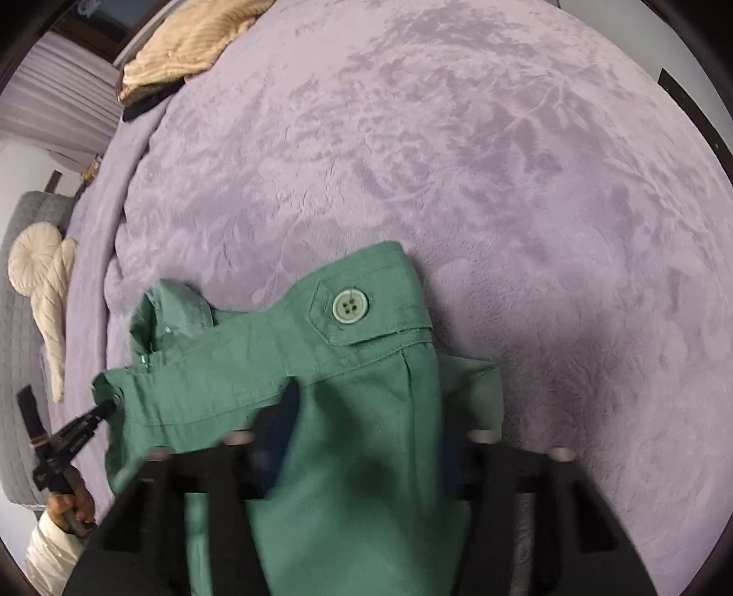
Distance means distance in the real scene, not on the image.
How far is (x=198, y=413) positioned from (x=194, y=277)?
0.12 m

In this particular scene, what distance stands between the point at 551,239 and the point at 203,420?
246 millimetres

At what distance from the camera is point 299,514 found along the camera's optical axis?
108mm

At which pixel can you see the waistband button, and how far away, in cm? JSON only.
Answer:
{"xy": [350, 306], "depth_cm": 12.6}

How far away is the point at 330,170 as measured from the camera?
0.578ft

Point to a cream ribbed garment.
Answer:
[192, 41]

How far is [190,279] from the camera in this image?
0.22 meters

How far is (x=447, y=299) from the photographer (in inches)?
5.30

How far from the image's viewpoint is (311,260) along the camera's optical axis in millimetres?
163

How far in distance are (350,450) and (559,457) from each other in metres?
0.09

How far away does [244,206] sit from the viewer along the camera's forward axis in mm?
185

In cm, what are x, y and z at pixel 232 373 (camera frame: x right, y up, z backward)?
(-8.0, -3.8, -16.2)

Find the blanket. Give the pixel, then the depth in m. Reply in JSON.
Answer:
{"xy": [504, 183], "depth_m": 0.136}

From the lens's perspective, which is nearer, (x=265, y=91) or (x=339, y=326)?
(x=339, y=326)

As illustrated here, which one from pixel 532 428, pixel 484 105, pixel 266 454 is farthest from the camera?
pixel 484 105

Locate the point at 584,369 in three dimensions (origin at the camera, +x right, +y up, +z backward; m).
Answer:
(0.110, -0.028, -0.103)

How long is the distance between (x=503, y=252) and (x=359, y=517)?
145 mm

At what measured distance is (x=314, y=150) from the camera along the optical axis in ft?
0.61

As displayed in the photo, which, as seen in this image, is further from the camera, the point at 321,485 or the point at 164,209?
the point at 164,209

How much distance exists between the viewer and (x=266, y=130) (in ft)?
0.74
